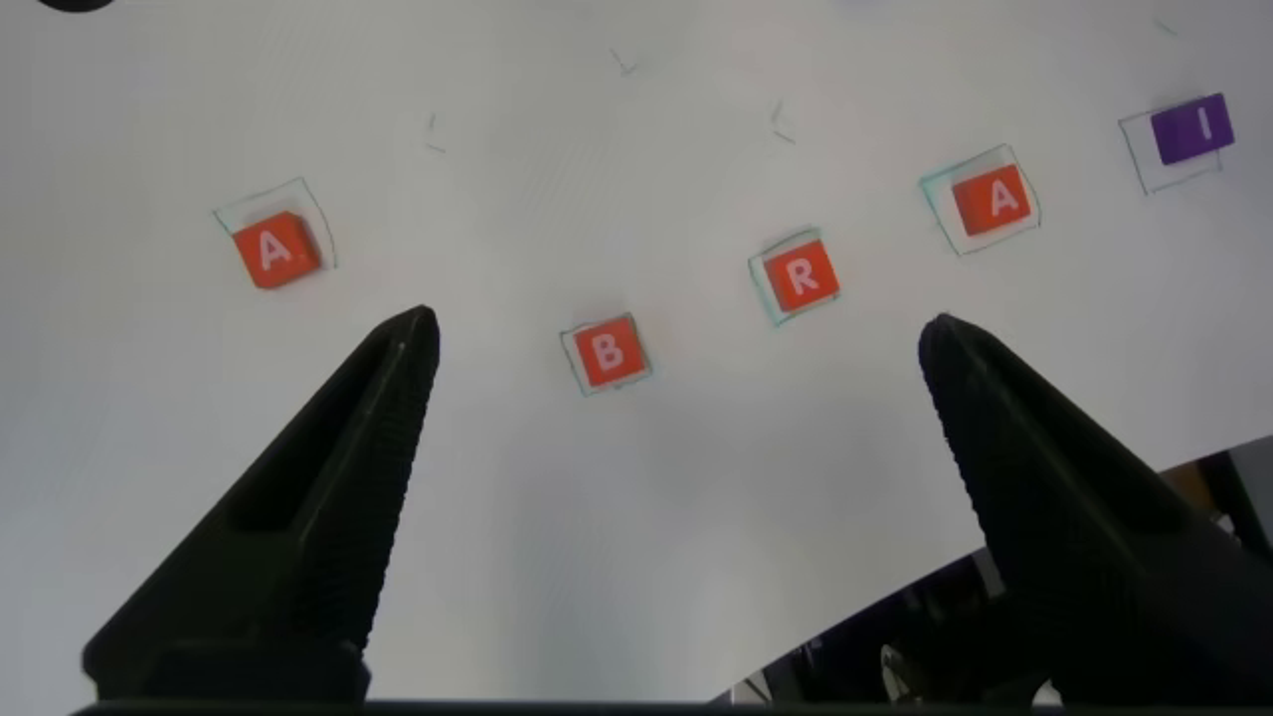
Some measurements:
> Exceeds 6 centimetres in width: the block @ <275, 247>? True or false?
False
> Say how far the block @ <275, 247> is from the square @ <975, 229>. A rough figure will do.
37 centimetres
